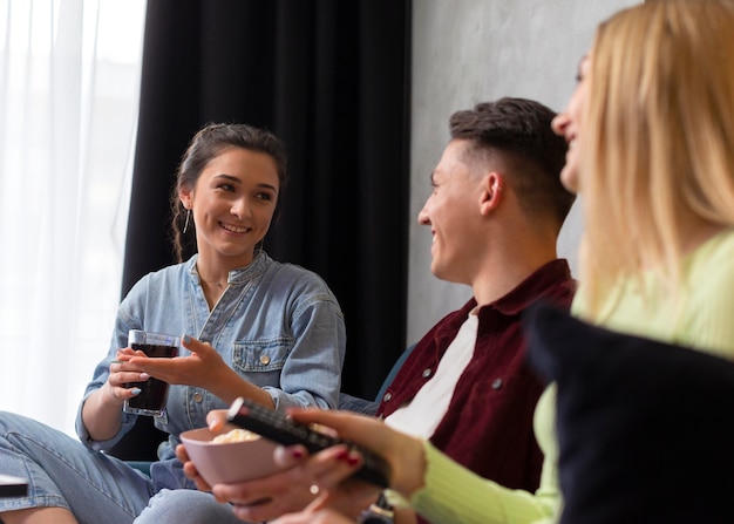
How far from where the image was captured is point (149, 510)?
5.63 feet

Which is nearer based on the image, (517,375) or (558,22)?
(517,375)

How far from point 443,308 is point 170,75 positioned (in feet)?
3.99

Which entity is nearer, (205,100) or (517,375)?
(517,375)

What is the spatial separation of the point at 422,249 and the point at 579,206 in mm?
1049

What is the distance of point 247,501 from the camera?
3.46ft

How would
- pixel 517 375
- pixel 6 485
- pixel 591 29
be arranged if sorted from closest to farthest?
pixel 6 485, pixel 517 375, pixel 591 29

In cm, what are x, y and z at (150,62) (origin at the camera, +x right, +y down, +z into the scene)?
(-72, -67, 306)

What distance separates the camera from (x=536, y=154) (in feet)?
5.32

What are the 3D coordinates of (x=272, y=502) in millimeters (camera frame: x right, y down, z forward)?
(-109, 278, 1061)

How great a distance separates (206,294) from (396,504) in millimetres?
1264

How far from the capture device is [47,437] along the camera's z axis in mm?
2082

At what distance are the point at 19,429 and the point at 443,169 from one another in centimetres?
112

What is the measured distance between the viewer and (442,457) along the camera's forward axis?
108 centimetres

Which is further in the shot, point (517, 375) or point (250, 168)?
point (250, 168)

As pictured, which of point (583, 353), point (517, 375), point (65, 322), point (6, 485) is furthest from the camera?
point (65, 322)

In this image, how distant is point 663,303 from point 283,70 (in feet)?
7.97

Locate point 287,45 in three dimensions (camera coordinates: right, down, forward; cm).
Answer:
(-27, -75, 316)

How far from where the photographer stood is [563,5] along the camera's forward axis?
2.21m

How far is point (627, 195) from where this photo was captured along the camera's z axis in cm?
89

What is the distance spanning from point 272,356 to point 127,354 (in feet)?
1.58

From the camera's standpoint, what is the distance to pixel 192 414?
2.18 metres

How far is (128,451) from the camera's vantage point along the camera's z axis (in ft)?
9.47
